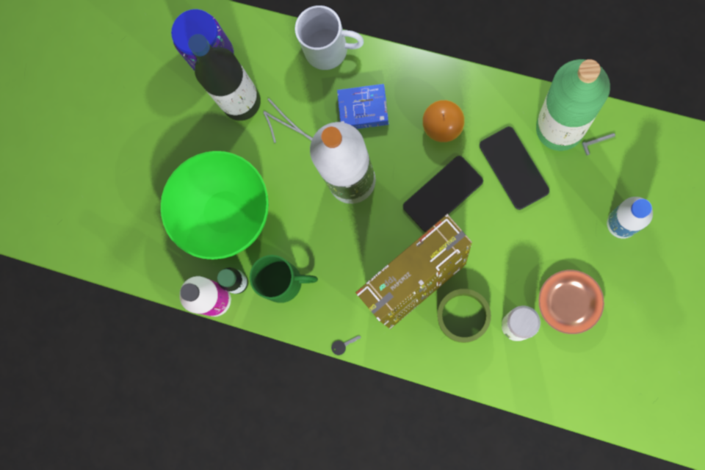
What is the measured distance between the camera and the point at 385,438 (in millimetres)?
2286

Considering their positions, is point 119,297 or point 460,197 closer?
point 460,197

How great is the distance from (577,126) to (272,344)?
47.81 inches

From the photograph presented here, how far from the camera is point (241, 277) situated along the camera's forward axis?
5.021 feet

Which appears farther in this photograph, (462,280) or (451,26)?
(451,26)

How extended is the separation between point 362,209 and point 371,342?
24.3 cm

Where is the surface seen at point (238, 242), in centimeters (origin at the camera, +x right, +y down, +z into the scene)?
(-20.9, 1.4, 157.4)

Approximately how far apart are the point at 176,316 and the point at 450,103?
3.869 ft

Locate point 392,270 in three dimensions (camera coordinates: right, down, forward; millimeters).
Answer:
(59, 52, 1265)

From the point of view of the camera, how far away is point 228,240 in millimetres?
1587

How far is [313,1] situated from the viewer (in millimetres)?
2491

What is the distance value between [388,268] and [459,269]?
0.990ft

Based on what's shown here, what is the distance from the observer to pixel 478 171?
1.570 meters

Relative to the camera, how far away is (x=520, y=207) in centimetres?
154.4

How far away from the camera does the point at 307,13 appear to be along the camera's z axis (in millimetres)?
1547

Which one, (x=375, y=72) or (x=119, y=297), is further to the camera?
(x=119, y=297)

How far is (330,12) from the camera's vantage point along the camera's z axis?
1.542 m

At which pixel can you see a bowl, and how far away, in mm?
(214,205), 1606 mm
